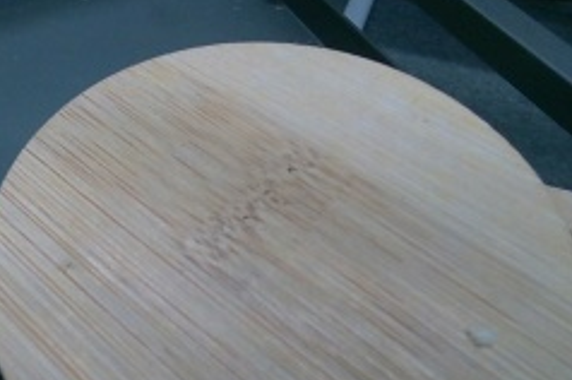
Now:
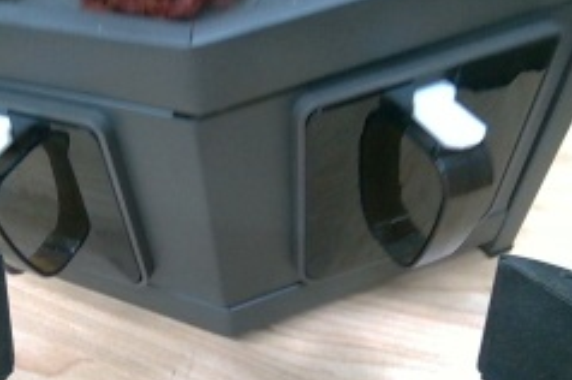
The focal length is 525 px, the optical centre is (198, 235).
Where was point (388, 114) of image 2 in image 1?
out of view
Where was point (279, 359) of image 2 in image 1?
out of view
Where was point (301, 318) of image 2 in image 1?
out of view
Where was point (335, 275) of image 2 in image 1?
out of view
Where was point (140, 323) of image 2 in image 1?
out of view
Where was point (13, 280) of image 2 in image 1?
out of view
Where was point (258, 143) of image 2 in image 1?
out of view
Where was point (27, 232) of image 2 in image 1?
out of view
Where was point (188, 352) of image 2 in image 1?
out of view
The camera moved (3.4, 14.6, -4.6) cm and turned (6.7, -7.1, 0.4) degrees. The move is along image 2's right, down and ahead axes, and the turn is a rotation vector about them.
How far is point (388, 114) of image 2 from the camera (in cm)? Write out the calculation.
In image 1: out of view, so can't triangulate
Depth ≈ 15.1 cm
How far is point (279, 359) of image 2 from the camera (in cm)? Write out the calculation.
In image 1: out of view, so can't triangulate
Depth ≈ 21.8 cm
